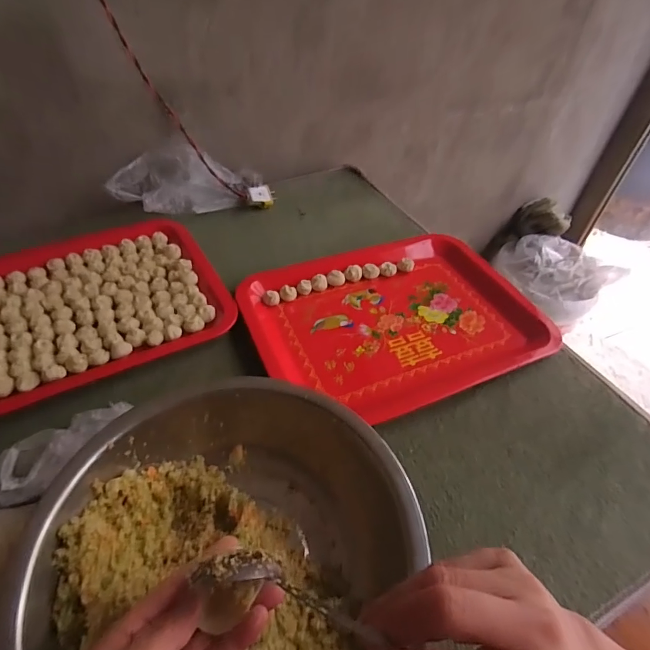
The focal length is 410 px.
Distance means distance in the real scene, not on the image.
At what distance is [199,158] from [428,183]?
1.980ft

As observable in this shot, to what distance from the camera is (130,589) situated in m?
0.28

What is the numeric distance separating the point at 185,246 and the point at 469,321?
1.393 ft

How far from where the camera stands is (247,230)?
67.2 cm

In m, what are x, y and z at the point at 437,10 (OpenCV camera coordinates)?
(0.203, -0.566, 0.744)

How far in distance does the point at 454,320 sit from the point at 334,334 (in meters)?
0.17

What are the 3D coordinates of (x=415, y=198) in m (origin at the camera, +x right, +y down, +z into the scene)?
(0.230, -0.320, 1.049)

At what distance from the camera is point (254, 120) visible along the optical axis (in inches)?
28.68

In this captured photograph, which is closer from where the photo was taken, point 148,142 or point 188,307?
point 188,307

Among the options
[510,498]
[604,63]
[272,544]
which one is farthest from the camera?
[604,63]

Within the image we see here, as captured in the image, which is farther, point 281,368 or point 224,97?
point 224,97

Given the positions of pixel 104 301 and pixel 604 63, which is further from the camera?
pixel 604 63

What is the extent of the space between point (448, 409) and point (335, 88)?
24.04 inches

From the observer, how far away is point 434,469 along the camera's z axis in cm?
42.1

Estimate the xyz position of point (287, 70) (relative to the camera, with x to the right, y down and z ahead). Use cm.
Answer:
(-6.4, -43.4, 70.6)

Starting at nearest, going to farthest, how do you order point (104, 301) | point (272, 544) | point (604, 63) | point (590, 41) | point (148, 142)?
point (272, 544) → point (104, 301) → point (148, 142) → point (590, 41) → point (604, 63)

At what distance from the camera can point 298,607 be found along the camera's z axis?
1.015 ft

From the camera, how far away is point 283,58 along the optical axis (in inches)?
27.18

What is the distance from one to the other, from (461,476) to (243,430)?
0.736 ft

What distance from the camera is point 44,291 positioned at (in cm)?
53.7

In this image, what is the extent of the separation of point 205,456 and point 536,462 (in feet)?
1.12

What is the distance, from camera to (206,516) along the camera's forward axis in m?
0.36

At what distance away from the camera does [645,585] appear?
0.36 m
